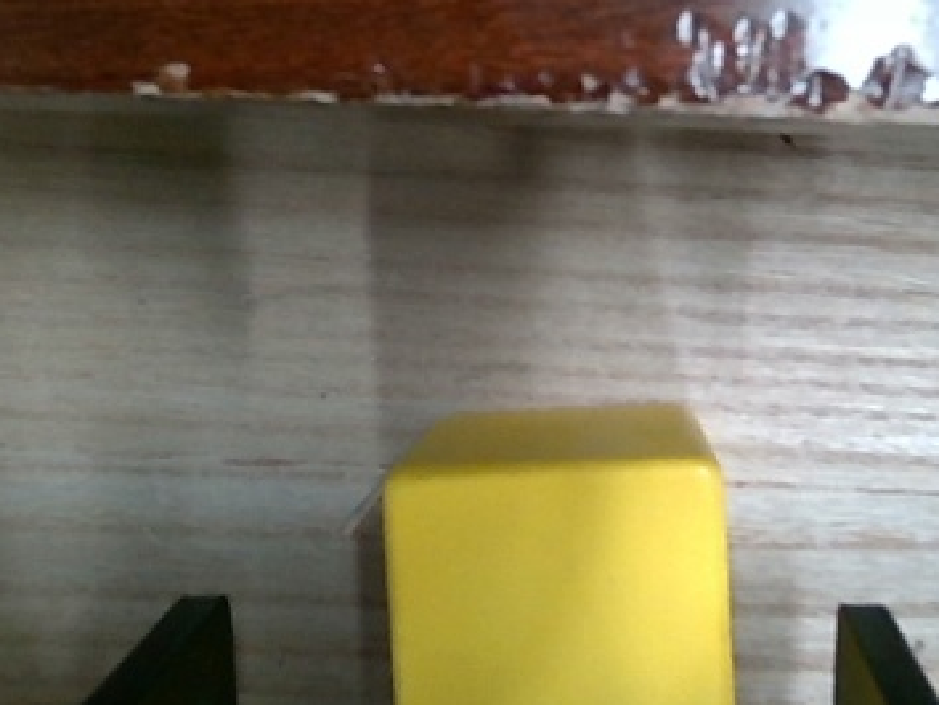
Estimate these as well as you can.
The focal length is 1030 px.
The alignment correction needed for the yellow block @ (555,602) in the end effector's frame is 3 mm right and 12 mm up.
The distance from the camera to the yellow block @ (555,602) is 147 mm.
